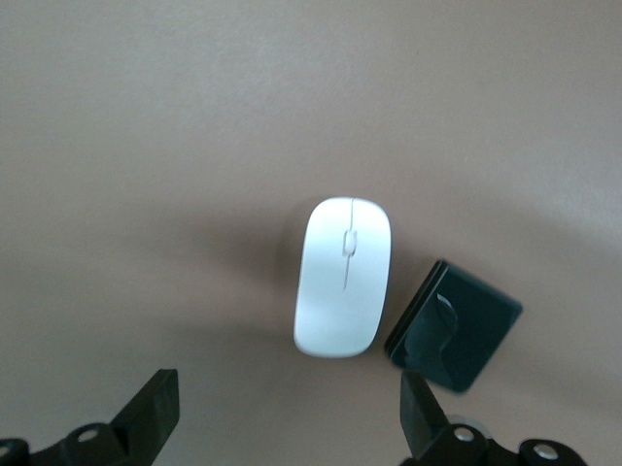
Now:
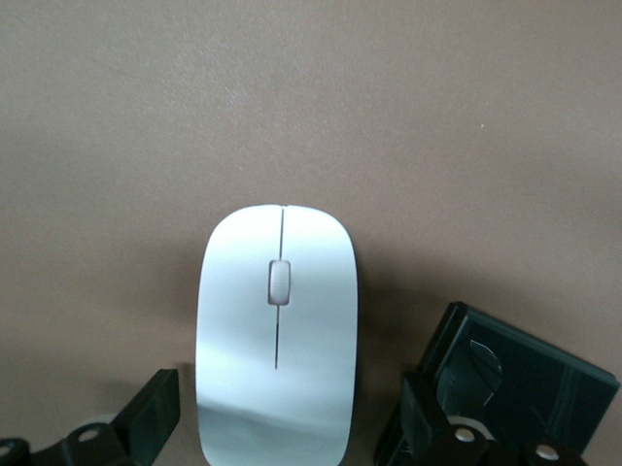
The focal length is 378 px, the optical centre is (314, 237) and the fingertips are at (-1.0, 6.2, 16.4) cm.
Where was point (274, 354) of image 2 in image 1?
[343, 283]
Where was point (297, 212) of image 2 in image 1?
[360, 203]
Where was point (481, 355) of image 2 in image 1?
[444, 306]
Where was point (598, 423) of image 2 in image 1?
[504, 336]
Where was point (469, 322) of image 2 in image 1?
[447, 273]
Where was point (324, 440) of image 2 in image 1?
[361, 336]
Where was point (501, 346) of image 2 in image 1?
[461, 293]
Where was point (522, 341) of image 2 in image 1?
[474, 286]
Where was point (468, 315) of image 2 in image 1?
[448, 268]
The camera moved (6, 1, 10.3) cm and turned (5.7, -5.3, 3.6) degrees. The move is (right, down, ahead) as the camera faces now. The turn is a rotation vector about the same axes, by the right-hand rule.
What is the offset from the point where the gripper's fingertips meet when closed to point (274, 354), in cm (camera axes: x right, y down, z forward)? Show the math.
Match in image 1: (343, 283)
Lens distortion: small
Corrected for the turn = (343, 283) rotated by (-5.7, 5.3, -3.6) degrees = (383, 319)
Disparity in x = 383 − 274 = 109 px
Pixels from centre = 383 − 314 = 69 px
Depth = (focal length × move right − pixels from centre × move ahead) ÷ disparity = (378 × 6 − 69 × 10.3) ÷ 109 = (2268 − 710.7) ÷ 109 = 1557.3 ÷ 109 = 14.3 cm
Right of the camera = (x − centre x) × depth ÷ focal length = (274 − 314) × 14.3 ÷ 378 = -1.5 cm
Down from the camera = (y − centre y) × depth ÷ focal length = (354 − 237) × 14.3 ÷ 378 = 4.4 cm
From the fingertips = (right, down, depth) − fingertips = (-1.5, 4.4, 14.3) − (-1.0, 6.2, 16.4) = (-0.5, -1.8, -2.1) cm
Between the fingers? no
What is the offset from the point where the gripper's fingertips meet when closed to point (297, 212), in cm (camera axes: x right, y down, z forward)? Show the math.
Match in image 1: (360, 203)
Lens distortion: small
Corrected for the turn = (360, 203) rotated by (-5.7, 5.3, -3.6) degrees = (395, 237)
Disparity in x = 395 − 297 = 98 px
Pixels from centre = 395 − 314 = 81 px
Depth = (focal length × move right − pixels from centre × move ahead) ÷ disparity = (378 × 6 − 81 × 10.3) ÷ 98 = (2268 − 834.3) ÷ 98 = 1433.7 ÷ 98 = 14.6 cm
Right of the camera = (x − centre x) × depth ÷ focal length = (297 − 314) × 14.6 ÷ 378 = -0.7 cm
Down from the camera = (y − centre y) × depth ÷ focal length = (212 − 237) × 14.6 ÷ 378 = -1.0 cm
From the fingertips = (right, down, depth) − fingertips = (-0.7, -1.0, 14.6) − (-1.0, 6.2, 16.4) = (0.3, -7.2, -1.8) cm
Between the fingers? no
